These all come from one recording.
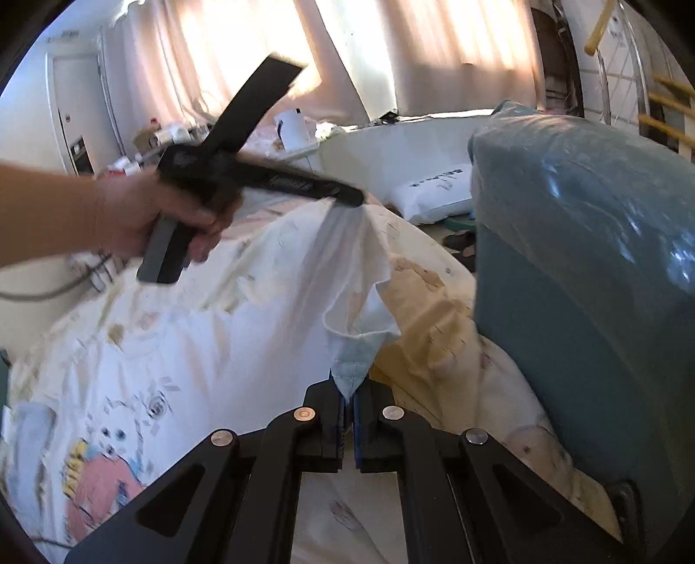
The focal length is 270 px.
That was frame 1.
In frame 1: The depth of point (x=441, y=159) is 136 cm.
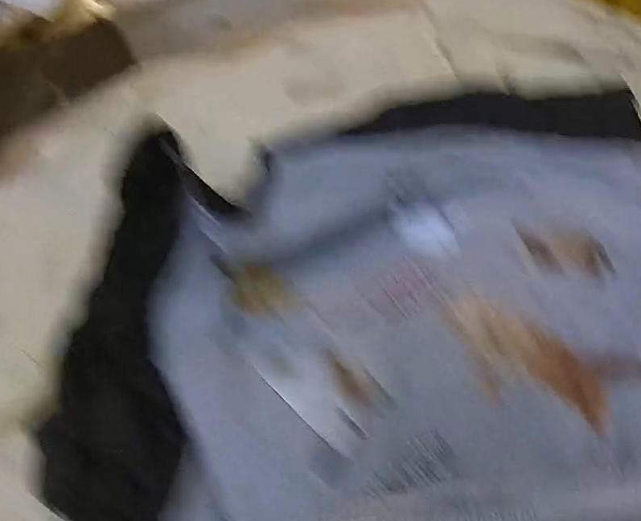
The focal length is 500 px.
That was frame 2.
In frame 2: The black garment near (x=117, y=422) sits 25 cm from the camera.
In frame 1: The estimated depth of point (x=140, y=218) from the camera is 13 cm.
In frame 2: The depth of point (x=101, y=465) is 23 cm.
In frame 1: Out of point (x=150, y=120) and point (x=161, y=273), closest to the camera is point (x=161, y=273).
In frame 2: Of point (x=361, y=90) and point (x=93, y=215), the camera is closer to point (x=93, y=215).
